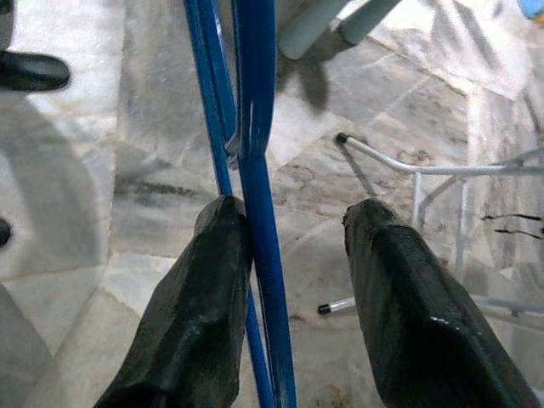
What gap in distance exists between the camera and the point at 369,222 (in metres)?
0.08

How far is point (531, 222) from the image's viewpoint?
836mm

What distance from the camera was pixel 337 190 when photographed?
100.4 cm

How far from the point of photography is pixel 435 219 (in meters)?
1.18

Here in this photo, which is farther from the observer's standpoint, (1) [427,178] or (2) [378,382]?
(1) [427,178]

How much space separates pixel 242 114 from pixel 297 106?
921 millimetres

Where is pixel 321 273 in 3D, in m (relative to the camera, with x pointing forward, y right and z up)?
(0.958, 0.140, -0.204)

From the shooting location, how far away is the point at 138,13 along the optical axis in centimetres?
78.1

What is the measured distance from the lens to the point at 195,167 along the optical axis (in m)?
0.82

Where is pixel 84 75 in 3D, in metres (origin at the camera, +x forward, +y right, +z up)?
(0.722, -0.394, 0.263)

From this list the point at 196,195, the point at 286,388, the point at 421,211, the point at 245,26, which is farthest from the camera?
the point at 421,211

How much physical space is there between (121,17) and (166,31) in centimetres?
9.7

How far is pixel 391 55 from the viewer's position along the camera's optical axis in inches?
44.82

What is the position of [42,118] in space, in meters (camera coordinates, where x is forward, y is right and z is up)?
(0.682, -0.457, 0.162)

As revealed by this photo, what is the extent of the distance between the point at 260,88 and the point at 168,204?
753mm

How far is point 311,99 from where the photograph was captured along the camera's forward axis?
38.67 inches

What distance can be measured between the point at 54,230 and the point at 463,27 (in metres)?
1.55

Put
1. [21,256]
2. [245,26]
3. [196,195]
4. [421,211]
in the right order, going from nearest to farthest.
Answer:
[245,26], [21,256], [196,195], [421,211]

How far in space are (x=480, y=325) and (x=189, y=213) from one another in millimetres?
779

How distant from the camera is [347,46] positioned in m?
1.05

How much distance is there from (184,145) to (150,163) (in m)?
0.09

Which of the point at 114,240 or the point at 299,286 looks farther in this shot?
the point at 299,286

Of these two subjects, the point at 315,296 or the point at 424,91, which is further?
the point at 424,91
